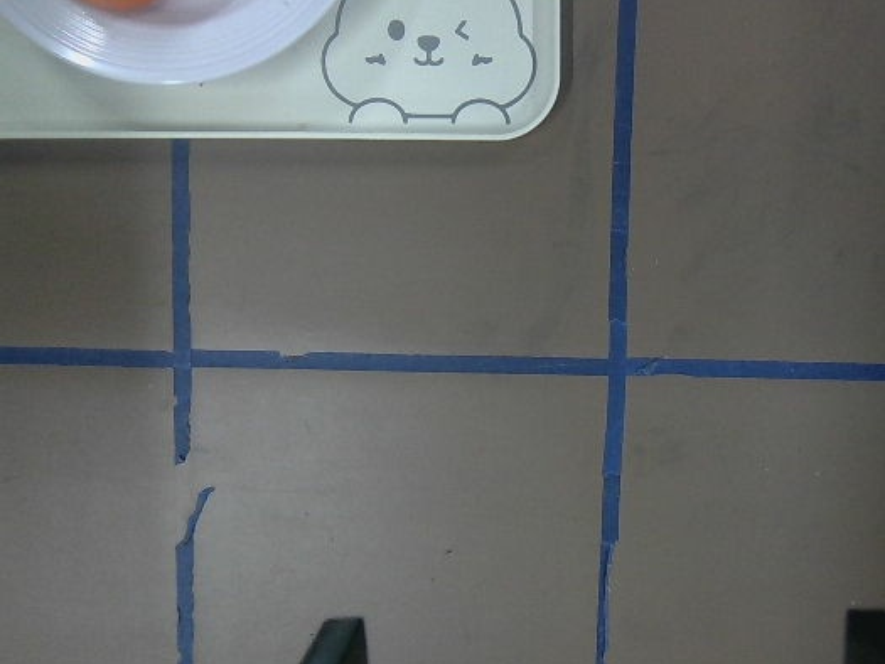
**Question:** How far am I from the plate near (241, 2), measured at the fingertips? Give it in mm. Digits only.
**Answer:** 394

